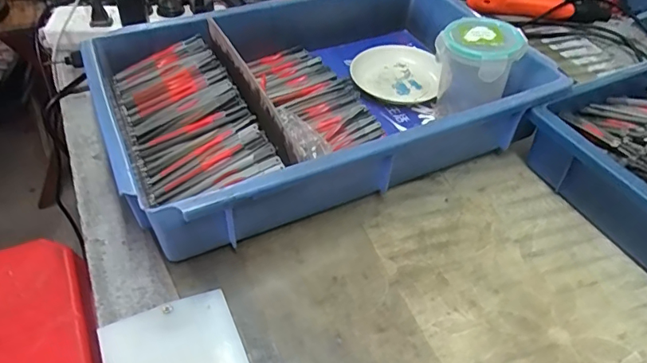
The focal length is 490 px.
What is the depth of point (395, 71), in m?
0.585
